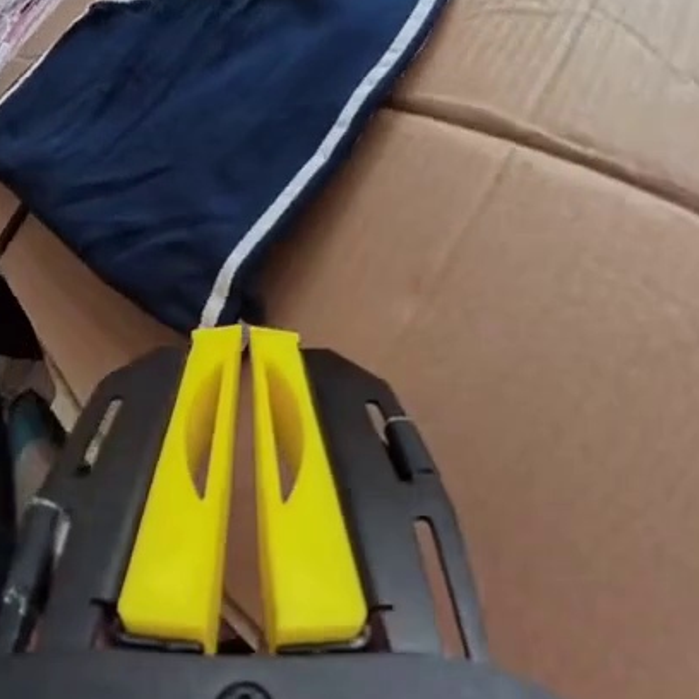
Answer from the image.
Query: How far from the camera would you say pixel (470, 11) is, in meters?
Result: approx. 0.418 m
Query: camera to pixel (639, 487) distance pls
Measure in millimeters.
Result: approx. 244 mm
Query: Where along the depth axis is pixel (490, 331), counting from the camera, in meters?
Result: approx. 0.310 m
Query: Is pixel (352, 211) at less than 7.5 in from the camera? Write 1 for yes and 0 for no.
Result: 0
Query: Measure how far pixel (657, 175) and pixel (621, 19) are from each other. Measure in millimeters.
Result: approx. 180 mm
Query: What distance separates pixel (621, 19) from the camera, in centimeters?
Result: approx. 34.5 cm
